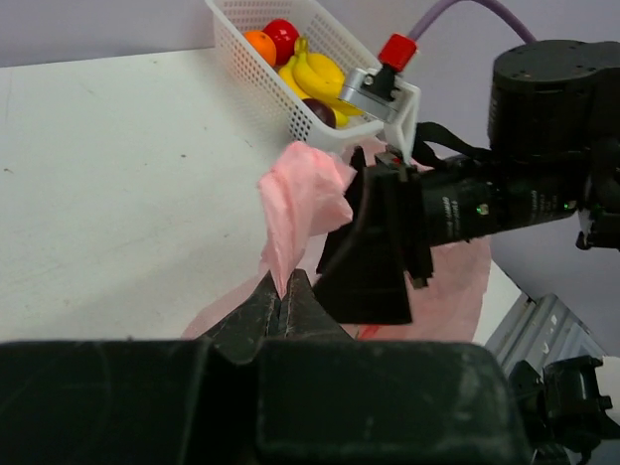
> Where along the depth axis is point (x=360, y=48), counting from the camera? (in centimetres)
That's 74.0 cm.
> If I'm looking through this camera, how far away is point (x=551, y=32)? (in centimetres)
Maybe 57.4 cm.
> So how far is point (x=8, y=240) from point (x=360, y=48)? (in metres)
I get 0.644 m.
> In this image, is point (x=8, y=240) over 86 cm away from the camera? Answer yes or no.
No
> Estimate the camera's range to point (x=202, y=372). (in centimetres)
Roughly 4.1 cm from the viewpoint.
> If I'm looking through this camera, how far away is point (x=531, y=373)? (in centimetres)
Somewhere near 58.9 cm.
